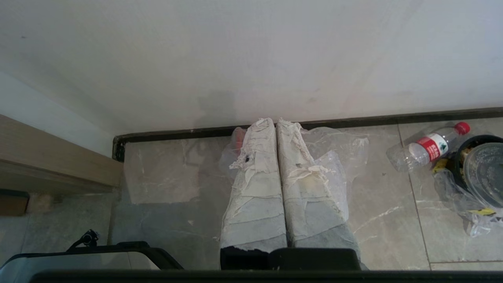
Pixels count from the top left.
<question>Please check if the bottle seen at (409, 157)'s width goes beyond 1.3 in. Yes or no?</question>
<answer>yes</answer>
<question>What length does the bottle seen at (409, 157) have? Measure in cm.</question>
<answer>21.8</answer>
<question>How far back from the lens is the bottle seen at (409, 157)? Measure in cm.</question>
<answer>66.2</answer>
